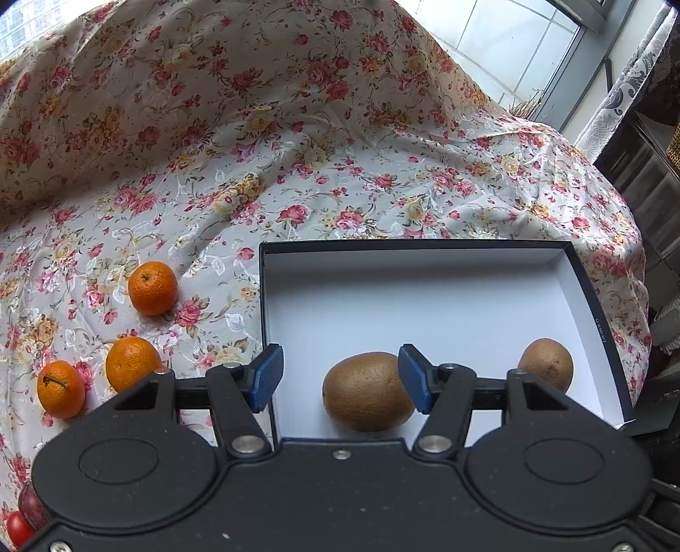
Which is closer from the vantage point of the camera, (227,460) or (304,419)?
(227,460)

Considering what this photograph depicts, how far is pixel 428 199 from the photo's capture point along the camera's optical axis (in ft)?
1.087

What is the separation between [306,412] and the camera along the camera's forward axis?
19.8cm

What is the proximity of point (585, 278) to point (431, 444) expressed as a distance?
32.1 centimetres

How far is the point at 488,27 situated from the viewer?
36.65 inches

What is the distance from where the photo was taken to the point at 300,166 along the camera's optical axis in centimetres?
32.9

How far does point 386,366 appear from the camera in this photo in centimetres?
18.1

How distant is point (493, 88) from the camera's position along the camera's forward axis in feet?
3.659

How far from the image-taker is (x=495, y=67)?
1008mm

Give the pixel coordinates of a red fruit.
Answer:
[16,528]

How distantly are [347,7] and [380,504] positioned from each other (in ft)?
1.326

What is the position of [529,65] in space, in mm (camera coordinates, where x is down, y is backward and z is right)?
(-806, -848, 711)

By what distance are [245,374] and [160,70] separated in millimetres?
297

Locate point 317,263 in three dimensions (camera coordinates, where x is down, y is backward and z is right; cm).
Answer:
(-1.0, -24.0, -1.9)

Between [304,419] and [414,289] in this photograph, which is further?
[414,289]

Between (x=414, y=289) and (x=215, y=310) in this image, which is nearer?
(x=215, y=310)

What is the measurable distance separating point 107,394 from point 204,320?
98mm

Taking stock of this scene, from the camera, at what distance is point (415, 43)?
1.064 feet
